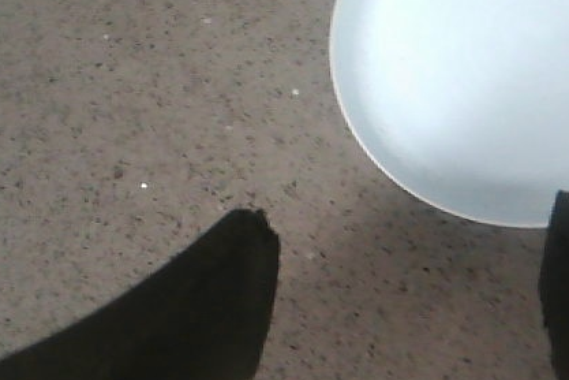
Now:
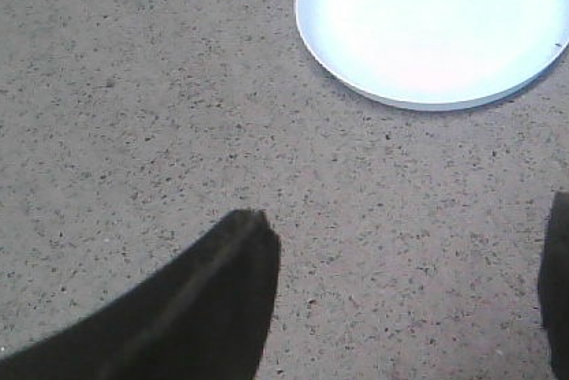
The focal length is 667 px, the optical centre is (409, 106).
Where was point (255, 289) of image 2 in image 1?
on the gripper
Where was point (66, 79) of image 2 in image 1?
[70, 167]
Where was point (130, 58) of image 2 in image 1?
[139, 130]
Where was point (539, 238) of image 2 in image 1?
out of view
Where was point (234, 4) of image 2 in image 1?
[254, 36]
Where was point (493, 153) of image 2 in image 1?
out of view
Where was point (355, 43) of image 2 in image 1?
[419, 102]
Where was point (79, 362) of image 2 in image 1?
on the gripper
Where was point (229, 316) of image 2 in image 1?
on the gripper
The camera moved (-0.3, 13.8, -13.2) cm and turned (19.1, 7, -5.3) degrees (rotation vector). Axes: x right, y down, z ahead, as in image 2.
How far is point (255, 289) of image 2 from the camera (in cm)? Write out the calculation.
In image 1: it moves with the camera, so can't triangulate
Depth ≈ 10.8 cm
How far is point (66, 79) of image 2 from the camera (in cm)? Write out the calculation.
In image 1: (70, 167)
Lens distortion: small
With the camera's turn undone = (70, 167) rotated by (-19.1, -7, 5.3) degrees = (-93, 379)
Disparity in y = 379 - 79 = 300 px
Pixels from centre = 379 - 106 = 273 px
Depth = (focal length · move down - pixels from centre · move ahead) / disparity = (667 · 13.8 - 273 · (-13.2)) / 300 = (9204.6 - (-3603.6)) / 300 = 12808.2 / 300 = 42.7 cm
